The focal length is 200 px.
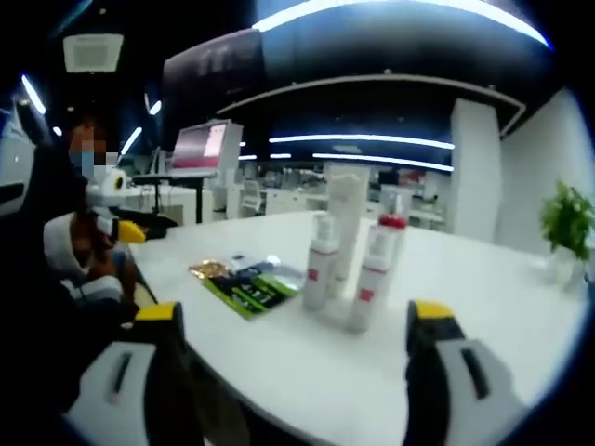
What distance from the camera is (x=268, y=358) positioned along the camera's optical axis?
15.1 cm

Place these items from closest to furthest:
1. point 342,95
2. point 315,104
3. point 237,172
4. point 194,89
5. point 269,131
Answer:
1. point 194,89
2. point 342,95
3. point 315,104
4. point 237,172
5. point 269,131

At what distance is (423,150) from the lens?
13.763 feet

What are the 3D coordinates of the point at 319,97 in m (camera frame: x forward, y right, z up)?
(3.341, 0.465, 2.498)

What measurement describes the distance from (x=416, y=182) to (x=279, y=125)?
413.4 cm

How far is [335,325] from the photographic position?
209 millimetres

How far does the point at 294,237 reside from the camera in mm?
600

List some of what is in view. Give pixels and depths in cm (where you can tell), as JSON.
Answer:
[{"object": "tall tube", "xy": [346, 218], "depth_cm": 25.1}, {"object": "sachets", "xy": [246, 283], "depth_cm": 28.6}, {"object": "person", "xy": [65, 251]}, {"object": "red-capped bottle", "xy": [376, 274], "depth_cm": 17.6}, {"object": "white-capped bottle", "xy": [321, 262], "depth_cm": 22.1}]

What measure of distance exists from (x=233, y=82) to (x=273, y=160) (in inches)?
190.62

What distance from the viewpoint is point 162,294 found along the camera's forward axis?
215 mm

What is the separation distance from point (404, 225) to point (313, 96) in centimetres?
405.1

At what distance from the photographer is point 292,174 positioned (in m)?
5.148

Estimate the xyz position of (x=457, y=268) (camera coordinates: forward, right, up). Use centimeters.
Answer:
(38.9, 44.6, -13.0)

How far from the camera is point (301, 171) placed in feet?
16.689

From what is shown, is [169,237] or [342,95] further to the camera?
[342,95]

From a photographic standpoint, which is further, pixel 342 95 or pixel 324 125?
pixel 324 125

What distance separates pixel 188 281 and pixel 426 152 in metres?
5.691

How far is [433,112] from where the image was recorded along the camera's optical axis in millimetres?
2509
